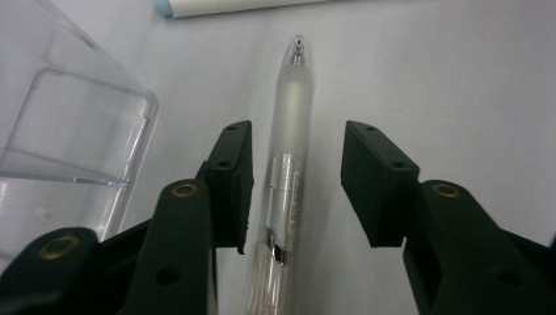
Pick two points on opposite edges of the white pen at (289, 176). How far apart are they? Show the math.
Physical size ≈ 1.4 cm
Opposite edges: (270, 174), (303, 178)
Size in the image = √((303 - 270)² + (178 - 174)²) = 33 px
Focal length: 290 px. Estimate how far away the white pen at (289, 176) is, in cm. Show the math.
Distance = focal length × physical size / size in the image = 290 × 1.4 / 33 = 12.3 cm
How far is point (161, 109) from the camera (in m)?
0.129
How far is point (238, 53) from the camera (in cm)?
13.2
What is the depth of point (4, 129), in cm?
12.9
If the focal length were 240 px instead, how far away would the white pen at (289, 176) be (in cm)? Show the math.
Distance = focal length × physical size / size in the image = 240 × 1.4 / 33 = 10.2 cm
